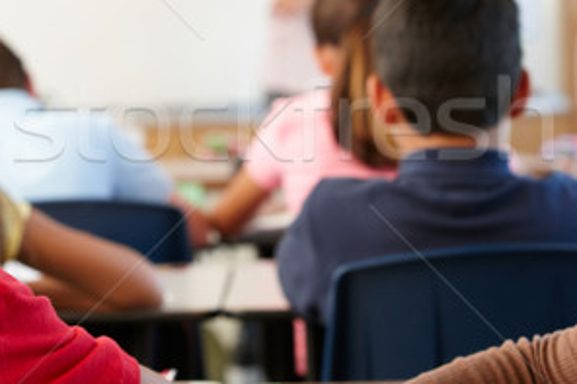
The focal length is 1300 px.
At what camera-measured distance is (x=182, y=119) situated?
4.81m

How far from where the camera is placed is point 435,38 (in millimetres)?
2022

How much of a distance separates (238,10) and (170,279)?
2717 millimetres

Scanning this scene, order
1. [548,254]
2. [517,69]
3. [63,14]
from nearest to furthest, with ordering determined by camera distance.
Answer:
1. [548,254]
2. [517,69]
3. [63,14]

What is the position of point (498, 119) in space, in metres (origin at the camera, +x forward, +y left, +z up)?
(2.00, -0.32, 0.11)

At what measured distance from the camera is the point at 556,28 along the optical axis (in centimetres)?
487

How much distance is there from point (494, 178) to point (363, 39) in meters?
0.56

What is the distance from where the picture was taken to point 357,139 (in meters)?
2.41

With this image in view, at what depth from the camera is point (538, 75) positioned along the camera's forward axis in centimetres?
492

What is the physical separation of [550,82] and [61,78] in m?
1.84

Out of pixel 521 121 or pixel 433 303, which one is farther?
pixel 521 121

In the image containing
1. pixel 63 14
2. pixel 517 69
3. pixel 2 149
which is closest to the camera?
pixel 517 69

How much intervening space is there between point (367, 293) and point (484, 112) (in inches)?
14.8

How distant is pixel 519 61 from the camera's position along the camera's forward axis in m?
2.09

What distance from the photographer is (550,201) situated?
1910 millimetres

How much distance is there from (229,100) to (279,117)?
2.12m

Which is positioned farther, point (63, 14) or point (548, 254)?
point (63, 14)

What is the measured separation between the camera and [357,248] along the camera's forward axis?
194 centimetres

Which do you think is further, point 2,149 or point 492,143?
point 2,149

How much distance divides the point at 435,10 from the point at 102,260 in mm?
660

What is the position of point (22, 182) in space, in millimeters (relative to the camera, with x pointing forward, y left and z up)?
(2606, 535, 20)

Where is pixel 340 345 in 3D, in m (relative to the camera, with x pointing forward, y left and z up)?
(1.84, -0.07, -0.22)

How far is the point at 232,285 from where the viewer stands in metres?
2.19
